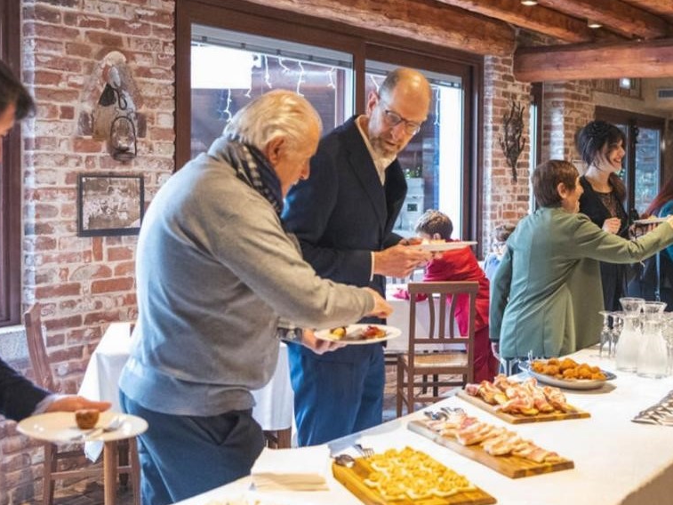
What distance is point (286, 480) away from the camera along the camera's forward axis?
1987 millimetres

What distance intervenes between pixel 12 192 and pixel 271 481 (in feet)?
9.59

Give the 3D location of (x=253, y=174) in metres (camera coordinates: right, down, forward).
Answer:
(-0.18, -0.17, 2.08)

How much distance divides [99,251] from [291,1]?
6.54 ft

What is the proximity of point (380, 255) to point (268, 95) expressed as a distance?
0.79m

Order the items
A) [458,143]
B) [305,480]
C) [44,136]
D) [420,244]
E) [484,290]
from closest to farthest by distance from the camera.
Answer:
1. [305,480]
2. [420,244]
3. [44,136]
4. [484,290]
5. [458,143]

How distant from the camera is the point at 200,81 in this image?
18.4ft

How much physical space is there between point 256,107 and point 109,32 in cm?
287

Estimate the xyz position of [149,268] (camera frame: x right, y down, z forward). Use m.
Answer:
(-0.40, 0.03, 2.08)

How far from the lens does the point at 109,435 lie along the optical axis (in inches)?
62.5

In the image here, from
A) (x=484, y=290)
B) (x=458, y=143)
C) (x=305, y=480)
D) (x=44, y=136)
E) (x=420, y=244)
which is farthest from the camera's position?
(x=458, y=143)

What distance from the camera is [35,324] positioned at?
13.5 ft

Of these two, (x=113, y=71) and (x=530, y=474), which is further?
(x=113, y=71)

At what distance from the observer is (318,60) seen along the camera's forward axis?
6457 millimetres

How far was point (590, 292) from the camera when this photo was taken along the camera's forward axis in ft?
12.3

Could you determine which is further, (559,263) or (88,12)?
(88,12)

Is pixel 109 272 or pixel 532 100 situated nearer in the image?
pixel 109 272

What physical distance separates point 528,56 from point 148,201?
426 cm

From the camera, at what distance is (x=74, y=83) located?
181 inches

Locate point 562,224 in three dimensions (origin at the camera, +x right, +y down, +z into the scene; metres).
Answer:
(0.85, -0.11, 3.60)

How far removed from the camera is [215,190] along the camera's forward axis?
1996mm

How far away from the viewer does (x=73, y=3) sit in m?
4.58

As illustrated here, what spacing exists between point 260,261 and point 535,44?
708cm
